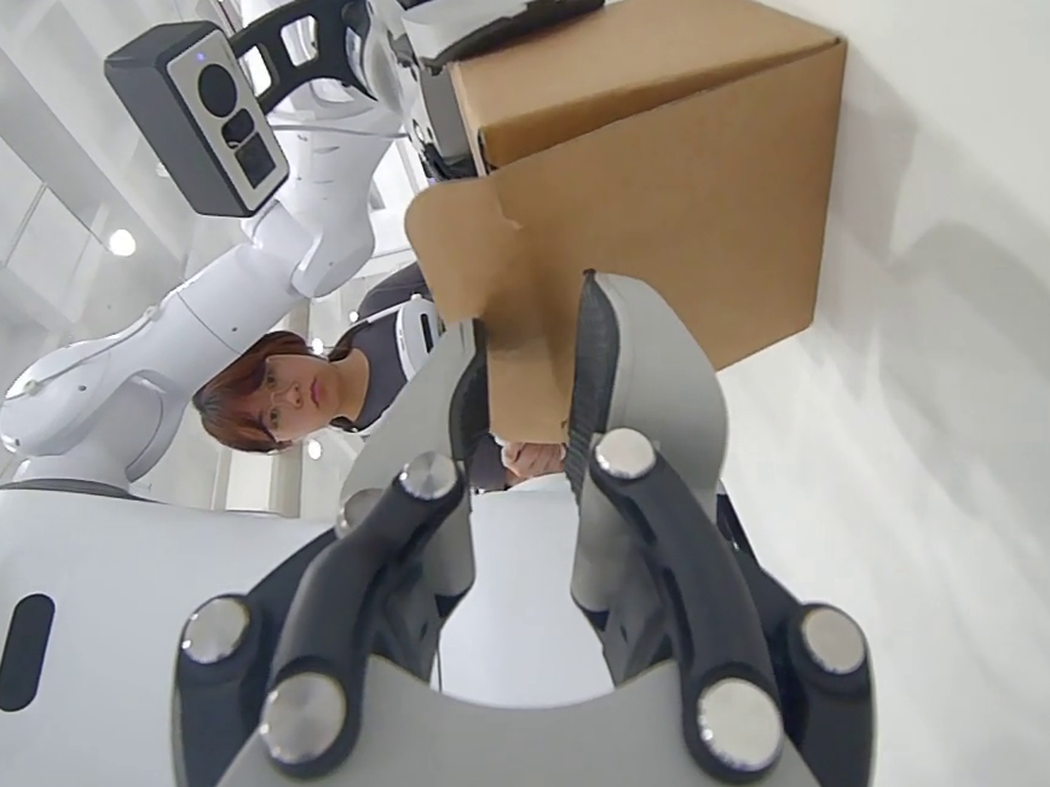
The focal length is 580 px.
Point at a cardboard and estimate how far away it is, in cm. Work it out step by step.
Location: (657, 139)
Edges: (431, 286), (839, 105)
Apparent size = sqrt((839 - 431)^2 + (286 - 105)^2) = 446 px
True size: about 9.7 cm
Depth = focal length * true size / apparent size = 580 * 9.7 / 446 = 12.6 cm
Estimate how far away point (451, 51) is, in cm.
16.3
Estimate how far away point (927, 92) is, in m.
0.096
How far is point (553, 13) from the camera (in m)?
0.164
